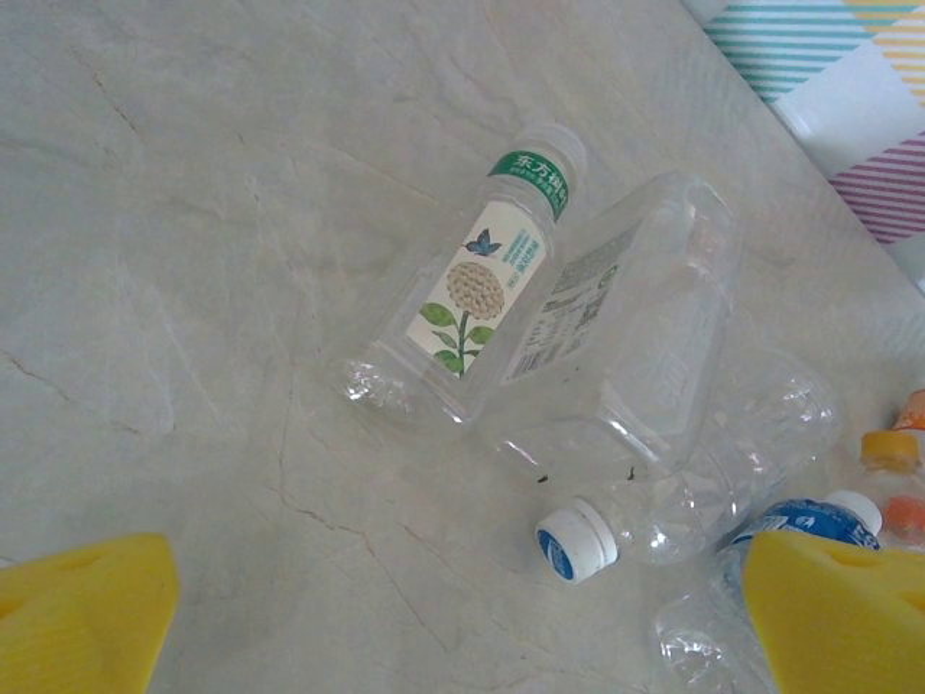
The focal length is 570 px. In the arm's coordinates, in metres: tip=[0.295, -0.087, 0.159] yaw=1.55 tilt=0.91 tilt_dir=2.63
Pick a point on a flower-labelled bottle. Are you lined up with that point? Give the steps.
Flower-labelled bottle: at (444, 347)
Going straight down, the gripper lands at: (262, 548)
Gap right in the image ≈ 0.043 m
Gap up in the image ≈ 0.066 m
Image right, in the arm's axes = (cos(yaw), sin(yaw)) = (cos(1.55), sin(1.55)) = (0.021, 1.000)
Image up, in the arm's axes = (-sin(yaw), cos(yaw)) = (-1.000, 0.021)
Move = gap right × image right + gap up × image up = 0.043 × (0.021, 1.000) + 0.066 × (-1.000, 0.021) = (-0.065, 0.044) m
Target = tip + move = (0.295, -0.087) + (-0.065, 0.044) = (0.230, -0.043) m
Distance to move = √((-0.065)² + 0.044²) = 0.078 m
Lined up (within 0.02 m)? 0.078 ≥ 0.02, so no
